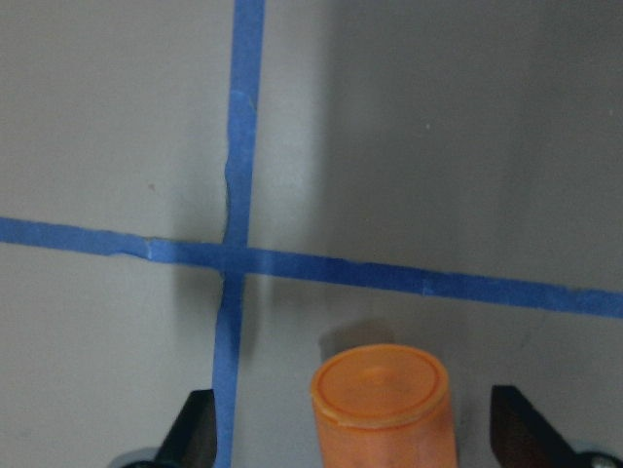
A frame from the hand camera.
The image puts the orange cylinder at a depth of 0.143 m.
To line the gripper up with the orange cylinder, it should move 0.009 m to the right and 0.009 m up.
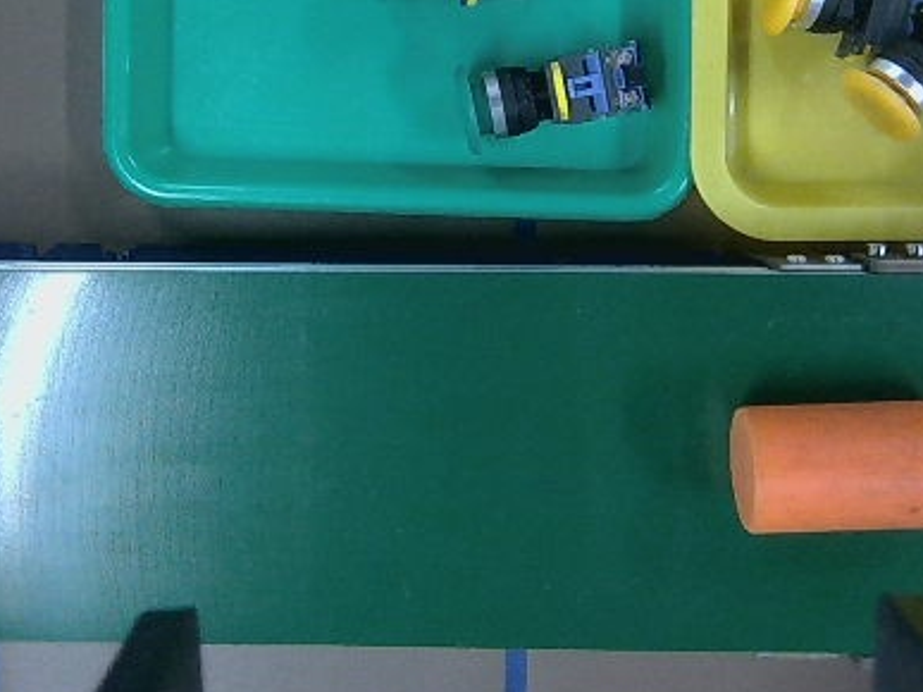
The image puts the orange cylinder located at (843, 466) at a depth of 0.404 m.
